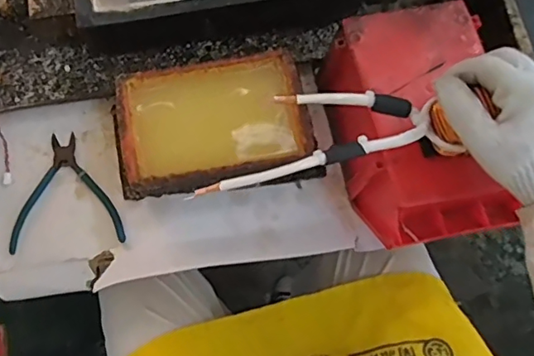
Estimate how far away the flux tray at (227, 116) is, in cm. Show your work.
Edges: (117, 142), (307, 112)
Physical size parallel to the image plane ~ 21.7 cm
Size in pixels = sqrt((307 - 117)**2 + (142 - 112)**2) = 192 px
Focal length ~ 530 px
Depth = focal length * physical size / size in pixels = 530 * 21.7 / 192 = 59.9 cm
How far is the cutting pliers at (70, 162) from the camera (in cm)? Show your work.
Edges: (72, 132), (10, 254)
Physical size parallel to the image plane ~ 15.6 cm
Size in pixels = sqrt((72 - 10)**2 + (254 - 132)**2) = 137 px
Depth = focal length * physical size / size in pixels = 530 * 15.6 / 137 = 60.4 cm
